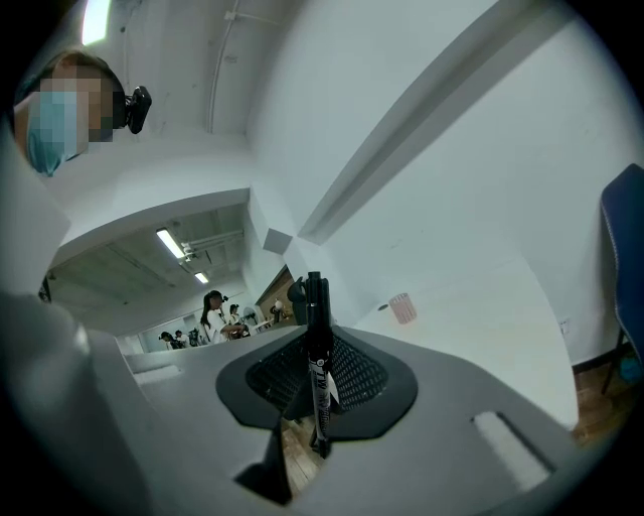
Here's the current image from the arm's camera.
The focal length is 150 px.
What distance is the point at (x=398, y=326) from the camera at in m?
0.54
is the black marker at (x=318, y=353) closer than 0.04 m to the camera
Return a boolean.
False
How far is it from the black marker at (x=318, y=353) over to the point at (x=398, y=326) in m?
0.58
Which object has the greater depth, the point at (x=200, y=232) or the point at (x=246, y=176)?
point at (x=200, y=232)
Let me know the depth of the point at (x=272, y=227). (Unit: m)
1.20
